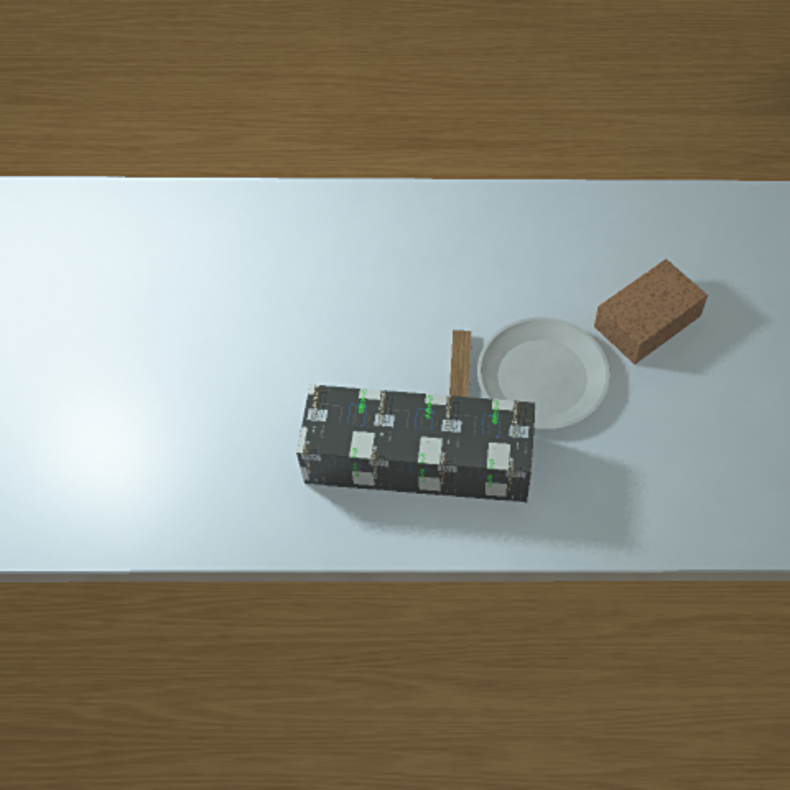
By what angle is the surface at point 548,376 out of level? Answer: 0 degrees
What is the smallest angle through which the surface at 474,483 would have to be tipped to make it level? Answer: 90 degrees
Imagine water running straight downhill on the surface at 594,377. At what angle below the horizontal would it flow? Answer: 30 degrees
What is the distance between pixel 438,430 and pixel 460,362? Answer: 14.3cm
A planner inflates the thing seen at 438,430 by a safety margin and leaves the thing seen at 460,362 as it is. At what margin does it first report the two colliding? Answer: 2.9cm
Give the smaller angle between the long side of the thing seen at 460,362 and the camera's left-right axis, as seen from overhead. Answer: 86 degrees
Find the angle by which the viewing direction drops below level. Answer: 59 degrees
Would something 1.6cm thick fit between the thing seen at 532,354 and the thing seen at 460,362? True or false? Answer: False
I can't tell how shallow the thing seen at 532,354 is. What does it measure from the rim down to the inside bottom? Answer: 1.3cm
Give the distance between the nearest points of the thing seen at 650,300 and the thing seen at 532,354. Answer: 2.1cm
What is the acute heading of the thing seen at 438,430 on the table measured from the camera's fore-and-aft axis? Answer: 79 degrees
